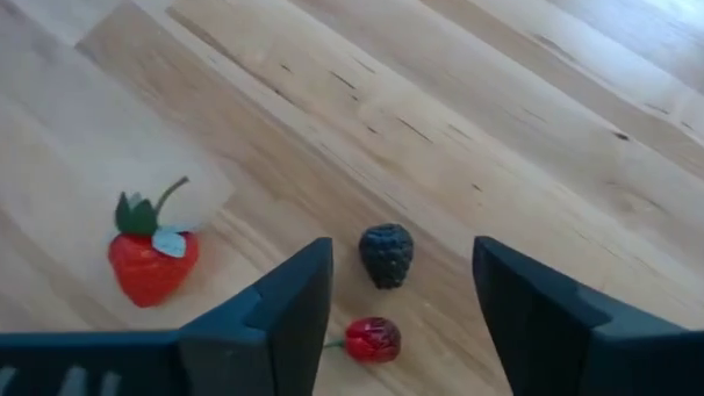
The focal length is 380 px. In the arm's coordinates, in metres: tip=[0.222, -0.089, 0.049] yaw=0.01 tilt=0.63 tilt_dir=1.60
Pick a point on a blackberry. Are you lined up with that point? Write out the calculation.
Blackberry: at (388, 254)
Going straight down, the gripper lands at: (399, 265)
Gap right in the image ≈ -0.005 m
Gap up in the image ≈ 0.004 m
Image right, in the arm's axes = (cos(yaw), sin(yaw)) = (cos(0.01), sin(0.01)) = (1.000, 0.010)
Image up, in the arm's axes = (-sin(yaw), cos(yaw)) = (-0.010, 1.000)
Move = gap right * image right + gap up * image up = -0.005 * (1.000, 0.010) + 0.004 * (-0.010, 1.000) = (-0.005, 0.004) m
Target = tip + move = (0.222, -0.089) + (-0.005, 0.004) = (0.217, -0.085) m
Length of the move = sqrt((-0.005)^2 + 0.004^2) = 0.006 m
Lined up (within 0.02 m)? 0.006 < 0.02, so yes
